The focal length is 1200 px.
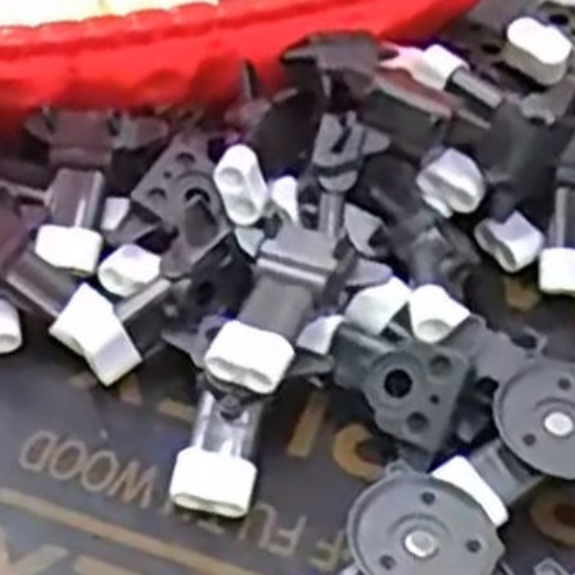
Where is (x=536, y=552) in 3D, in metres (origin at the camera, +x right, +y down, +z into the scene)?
(0.075, 0.081, 0.370)

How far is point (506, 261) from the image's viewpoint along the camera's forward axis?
0.474 meters

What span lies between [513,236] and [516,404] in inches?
3.91

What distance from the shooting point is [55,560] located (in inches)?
14.68

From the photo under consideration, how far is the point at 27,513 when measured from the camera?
38.4cm

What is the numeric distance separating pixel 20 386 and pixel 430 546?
0.515 feet

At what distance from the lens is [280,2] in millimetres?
441

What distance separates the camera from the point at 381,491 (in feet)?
1.209

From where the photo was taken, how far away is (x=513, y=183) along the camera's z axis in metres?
0.459

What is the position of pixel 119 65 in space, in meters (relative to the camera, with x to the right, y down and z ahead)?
(-0.063, -0.083, 0.445)

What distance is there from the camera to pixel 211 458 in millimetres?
389

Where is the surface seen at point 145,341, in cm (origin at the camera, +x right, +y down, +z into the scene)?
(-5.0, 1.9, 42.0)

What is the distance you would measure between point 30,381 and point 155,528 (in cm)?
7.6

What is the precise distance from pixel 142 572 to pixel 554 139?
0.722 feet

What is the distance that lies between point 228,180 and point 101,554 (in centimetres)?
14.3

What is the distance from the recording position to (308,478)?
1.328 feet

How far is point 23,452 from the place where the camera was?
0.399 m

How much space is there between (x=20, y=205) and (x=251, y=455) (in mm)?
141
